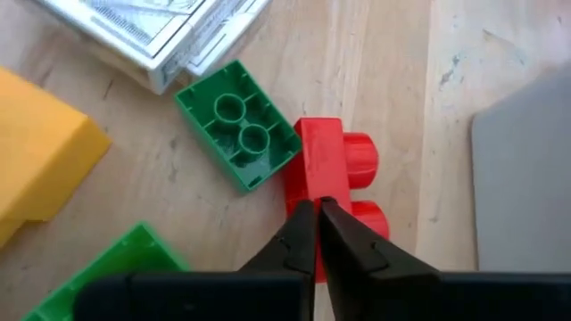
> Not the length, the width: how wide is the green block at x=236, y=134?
2.5 centimetres.
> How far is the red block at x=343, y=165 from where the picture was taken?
10.2 centimetres.
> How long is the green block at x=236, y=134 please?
4.0 centimetres.
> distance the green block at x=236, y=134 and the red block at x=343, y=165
3.9 centimetres.
